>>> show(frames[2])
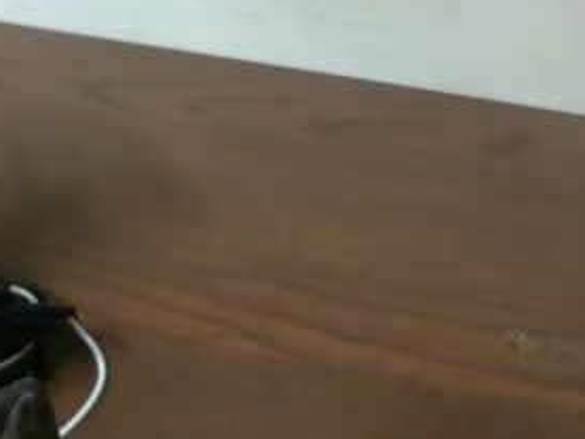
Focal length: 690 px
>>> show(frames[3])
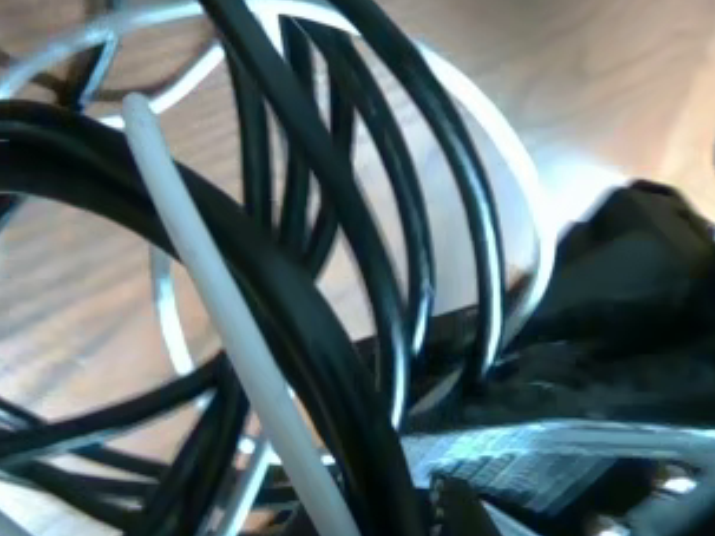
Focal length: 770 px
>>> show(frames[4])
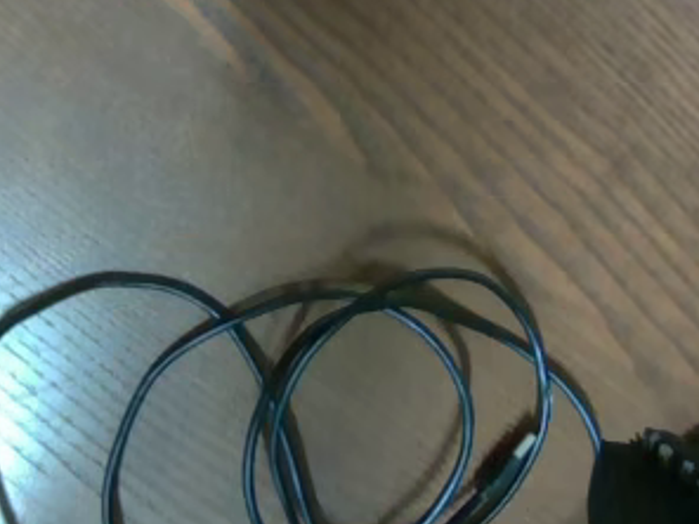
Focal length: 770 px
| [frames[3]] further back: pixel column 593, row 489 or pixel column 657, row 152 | pixel column 657, row 152 |
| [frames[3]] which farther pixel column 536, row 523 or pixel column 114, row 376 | pixel column 114, row 376 |
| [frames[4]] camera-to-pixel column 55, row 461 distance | 310mm |
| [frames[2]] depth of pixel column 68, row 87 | 564mm |
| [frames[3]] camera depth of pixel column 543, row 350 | 152mm |
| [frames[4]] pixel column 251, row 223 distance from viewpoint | 317mm |
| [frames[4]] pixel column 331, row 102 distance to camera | 318mm |
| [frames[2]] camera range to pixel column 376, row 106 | 554mm |
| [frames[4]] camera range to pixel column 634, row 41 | 350mm |
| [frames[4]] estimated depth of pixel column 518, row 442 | 363mm |
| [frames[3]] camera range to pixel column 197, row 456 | 120mm |
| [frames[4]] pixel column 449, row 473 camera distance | 356mm |
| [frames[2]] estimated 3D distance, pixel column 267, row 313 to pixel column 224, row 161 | 154mm |
